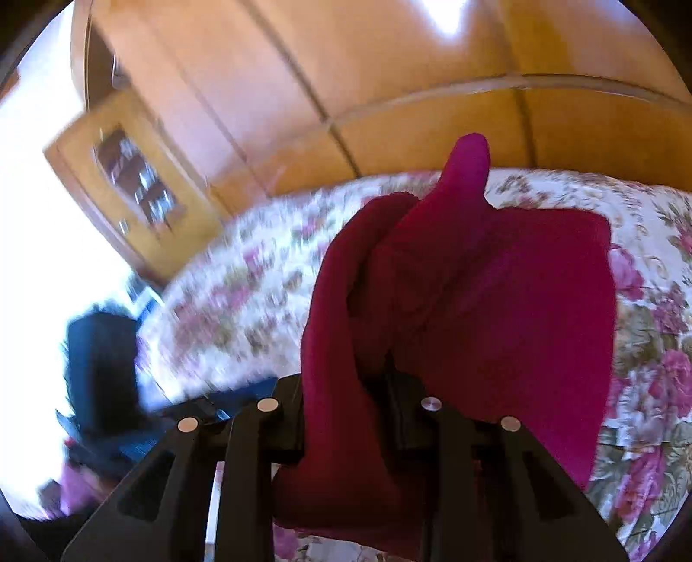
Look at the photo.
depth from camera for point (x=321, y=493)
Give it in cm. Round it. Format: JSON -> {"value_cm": 5}
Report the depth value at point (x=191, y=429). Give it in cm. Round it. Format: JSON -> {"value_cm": 6}
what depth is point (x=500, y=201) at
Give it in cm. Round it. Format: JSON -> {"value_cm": 26}
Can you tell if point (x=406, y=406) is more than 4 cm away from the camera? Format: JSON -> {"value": true}
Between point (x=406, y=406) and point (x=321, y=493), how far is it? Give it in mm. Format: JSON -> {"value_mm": 37}
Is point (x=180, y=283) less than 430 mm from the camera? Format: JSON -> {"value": false}
